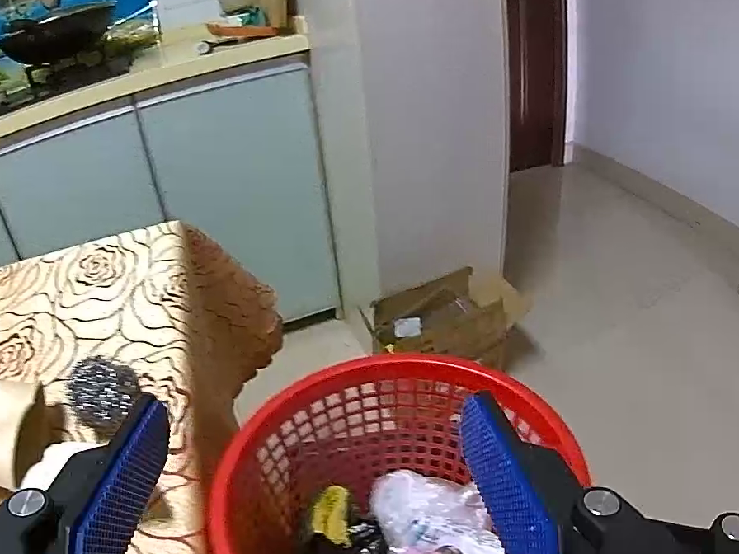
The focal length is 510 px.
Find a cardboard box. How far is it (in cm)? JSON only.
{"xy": [468, 312], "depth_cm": 99.9}
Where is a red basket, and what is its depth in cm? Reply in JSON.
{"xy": [358, 420], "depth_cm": 34.7}
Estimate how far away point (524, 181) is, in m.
2.043
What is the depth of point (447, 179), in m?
0.983
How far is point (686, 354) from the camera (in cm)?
109.7
